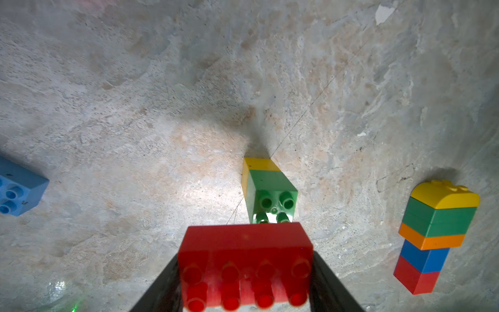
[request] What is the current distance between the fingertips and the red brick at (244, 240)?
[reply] 0.015 m
